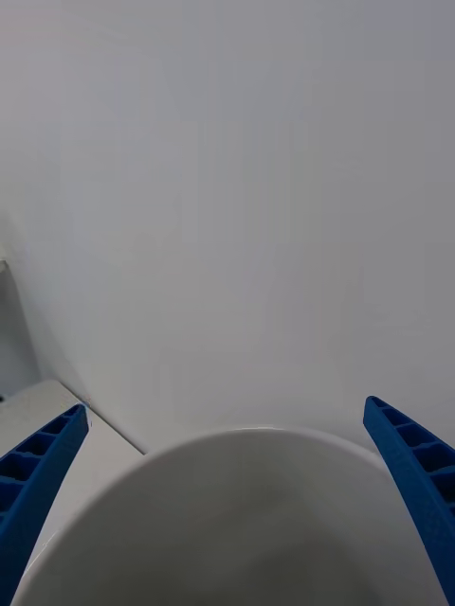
From the viewpoint of this photo, the spot at pixel (42,96) is 0.366 m away.
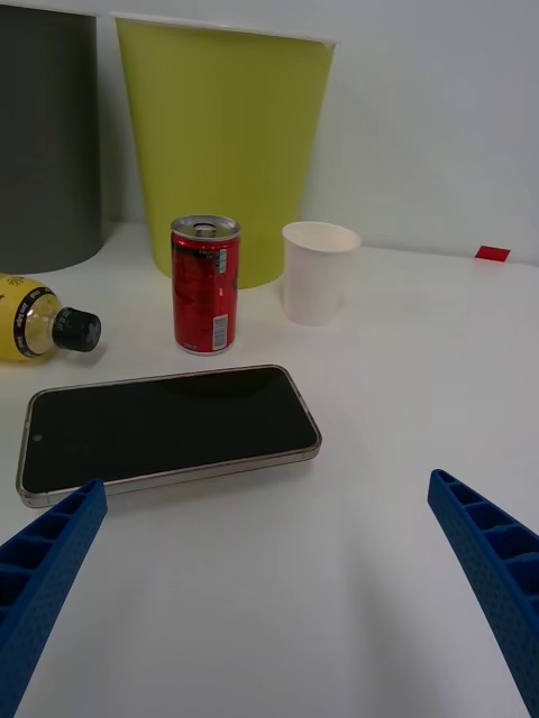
From the viewpoint of this photo, the spot at pixel (248,89) is 0.351 m away.
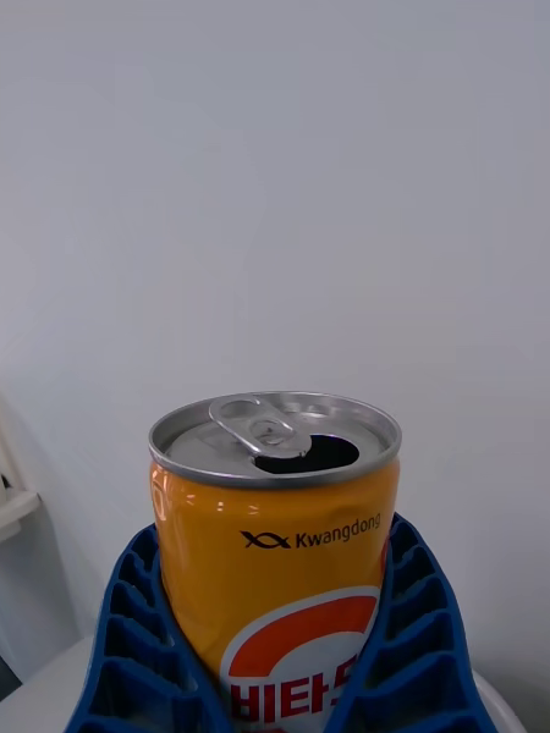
From the viewpoint of this photo, the spot at pixel (229,309) is 0.357 m away.
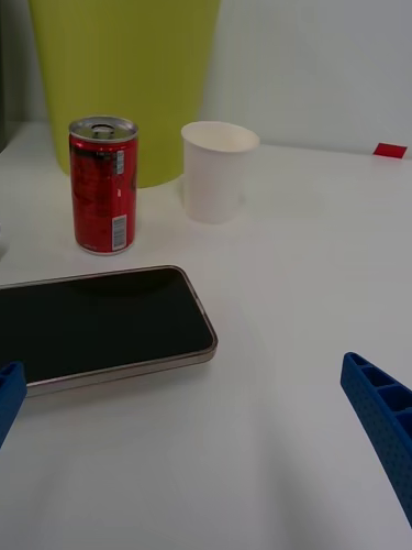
From the viewpoint of this photo, the spot at pixel (207,345) is 0.258 m away.
